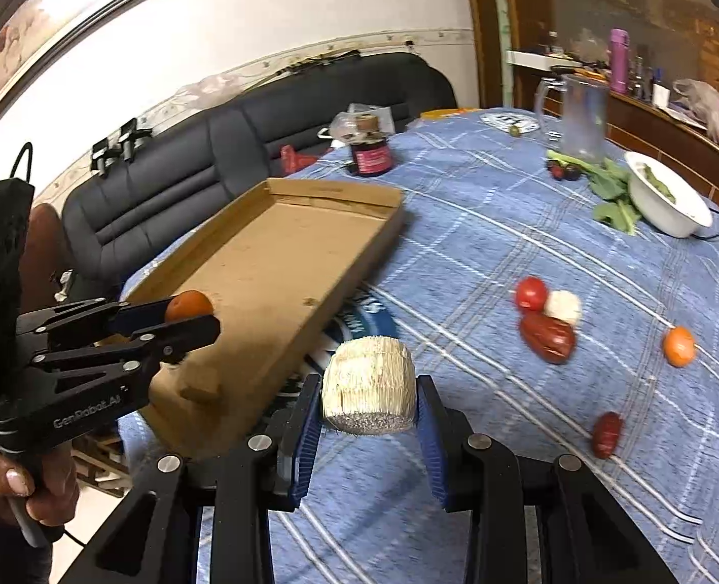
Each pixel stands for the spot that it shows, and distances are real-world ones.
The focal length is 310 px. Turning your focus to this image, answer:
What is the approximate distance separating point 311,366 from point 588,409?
204 millimetres

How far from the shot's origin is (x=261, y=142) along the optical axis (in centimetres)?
104.8

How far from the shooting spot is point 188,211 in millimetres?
1044

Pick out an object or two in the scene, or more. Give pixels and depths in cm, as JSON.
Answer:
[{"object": "pale chunk", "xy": [369, 385], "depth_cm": 10.0}]

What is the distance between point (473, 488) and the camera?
0.060m

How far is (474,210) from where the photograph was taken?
0.325 metres

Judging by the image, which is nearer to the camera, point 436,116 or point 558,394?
point 558,394

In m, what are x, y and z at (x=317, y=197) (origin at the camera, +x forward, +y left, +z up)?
(0.374, 0.052, 0.117)

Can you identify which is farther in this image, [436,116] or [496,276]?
[436,116]

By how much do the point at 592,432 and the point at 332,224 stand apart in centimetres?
31.8

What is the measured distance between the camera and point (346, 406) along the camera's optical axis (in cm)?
9.8

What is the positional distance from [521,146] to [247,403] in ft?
1.751

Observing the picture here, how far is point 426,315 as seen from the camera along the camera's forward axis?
0.241 meters

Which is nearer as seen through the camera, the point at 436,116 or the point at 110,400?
the point at 110,400

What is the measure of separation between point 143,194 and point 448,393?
126.6 centimetres

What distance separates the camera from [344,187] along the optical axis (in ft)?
1.120

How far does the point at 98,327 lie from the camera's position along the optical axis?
14.1cm

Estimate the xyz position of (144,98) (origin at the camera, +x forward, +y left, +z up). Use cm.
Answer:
(90.7, 92.5, 84.1)
